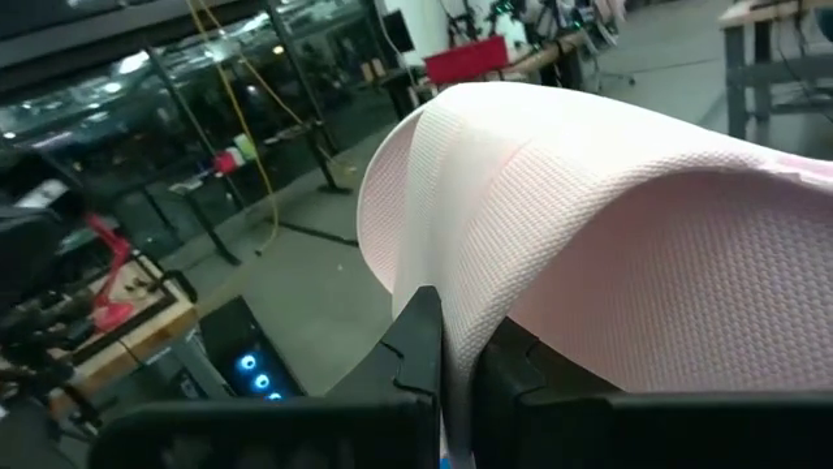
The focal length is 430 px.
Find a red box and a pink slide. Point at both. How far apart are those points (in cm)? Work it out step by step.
Red box: at (473, 59), depth ≈ 313.9 cm
Pink slide: at (499, 180), depth ≈ 9.2 cm
Gap across the image ≈ 133.0 cm
Depth gap = 313.9 - 9.2 = 304.7 cm
Straight-line distance = √(gap across the image² + depth gap²) = √(133.0² + 304.7²) = 332.5 cm
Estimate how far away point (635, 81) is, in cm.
407.4
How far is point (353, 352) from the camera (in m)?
2.216
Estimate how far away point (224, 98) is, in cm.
443.2
